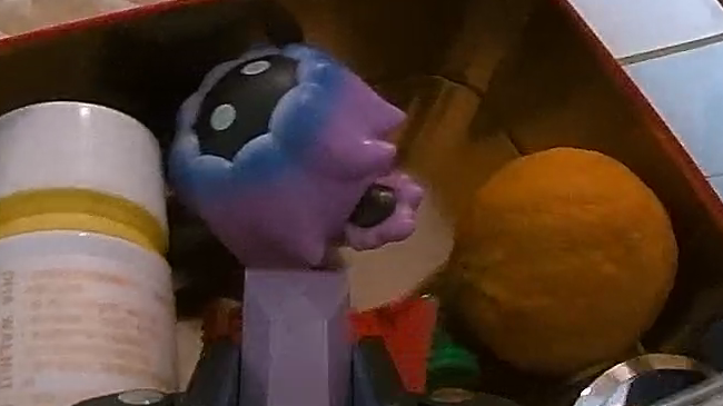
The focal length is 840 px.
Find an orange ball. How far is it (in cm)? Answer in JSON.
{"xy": [564, 263], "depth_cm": 17.0}
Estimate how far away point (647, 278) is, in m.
0.17
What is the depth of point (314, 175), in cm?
17.3
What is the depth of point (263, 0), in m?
0.19
